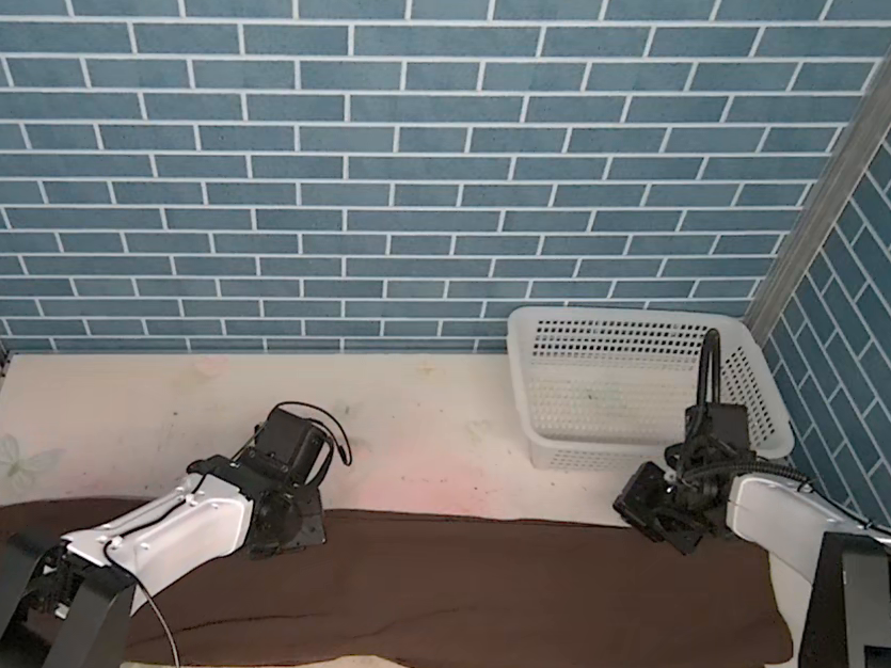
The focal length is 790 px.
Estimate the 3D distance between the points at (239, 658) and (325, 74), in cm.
68.3
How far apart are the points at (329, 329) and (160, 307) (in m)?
0.263
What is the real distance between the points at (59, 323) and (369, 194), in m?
0.533
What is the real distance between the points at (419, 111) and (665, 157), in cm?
32.8
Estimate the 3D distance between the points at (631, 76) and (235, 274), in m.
0.578
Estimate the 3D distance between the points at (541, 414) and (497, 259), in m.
0.235
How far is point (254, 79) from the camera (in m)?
0.929
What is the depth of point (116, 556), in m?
0.537
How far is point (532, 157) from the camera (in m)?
1.006
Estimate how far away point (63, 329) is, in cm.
123.6
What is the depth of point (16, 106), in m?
0.952
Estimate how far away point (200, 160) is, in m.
1.007
